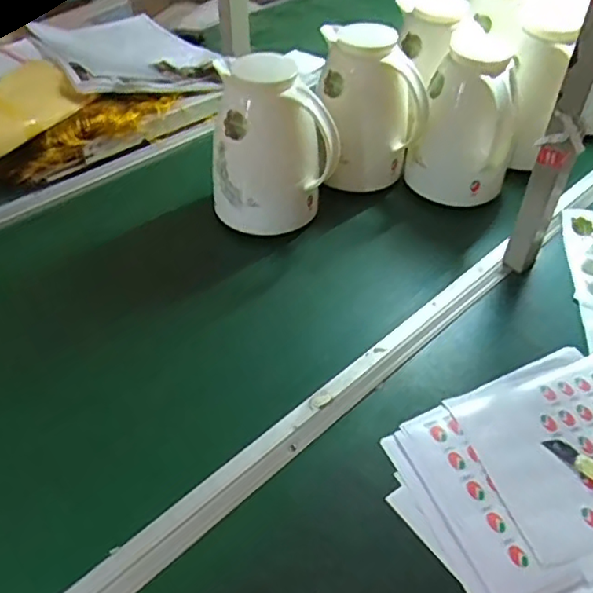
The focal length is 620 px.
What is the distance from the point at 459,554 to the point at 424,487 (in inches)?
2.65

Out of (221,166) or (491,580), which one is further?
(221,166)

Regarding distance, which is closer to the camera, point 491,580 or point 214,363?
point 491,580

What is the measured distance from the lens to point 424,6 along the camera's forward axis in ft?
3.107

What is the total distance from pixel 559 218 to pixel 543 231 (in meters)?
0.125

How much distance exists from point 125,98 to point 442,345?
63.4cm

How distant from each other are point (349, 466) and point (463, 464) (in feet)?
0.369

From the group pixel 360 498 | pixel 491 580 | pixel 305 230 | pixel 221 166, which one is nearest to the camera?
pixel 491 580

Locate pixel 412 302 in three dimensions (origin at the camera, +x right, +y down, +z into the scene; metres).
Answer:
(0.190, 0.010, 1.007)

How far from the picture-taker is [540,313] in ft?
2.658

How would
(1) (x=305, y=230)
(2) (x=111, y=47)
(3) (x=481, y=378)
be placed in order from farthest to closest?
(2) (x=111, y=47) → (1) (x=305, y=230) → (3) (x=481, y=378)

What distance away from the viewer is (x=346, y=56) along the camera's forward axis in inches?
32.29

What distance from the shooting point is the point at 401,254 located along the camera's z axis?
98.4cm

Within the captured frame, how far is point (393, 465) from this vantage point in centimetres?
60.8

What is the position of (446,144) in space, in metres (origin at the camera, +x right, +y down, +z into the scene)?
(0.213, -0.216, 0.875)

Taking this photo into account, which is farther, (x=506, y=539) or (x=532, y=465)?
(x=532, y=465)

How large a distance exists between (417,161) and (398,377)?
381 mm

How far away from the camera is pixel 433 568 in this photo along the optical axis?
53.8cm

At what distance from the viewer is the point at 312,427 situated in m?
0.627

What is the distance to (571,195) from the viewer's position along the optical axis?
3.864 ft

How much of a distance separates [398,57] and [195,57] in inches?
17.99

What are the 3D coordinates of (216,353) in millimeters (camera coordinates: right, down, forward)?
(-131, 94, 1009)

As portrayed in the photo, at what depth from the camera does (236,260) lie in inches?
37.65
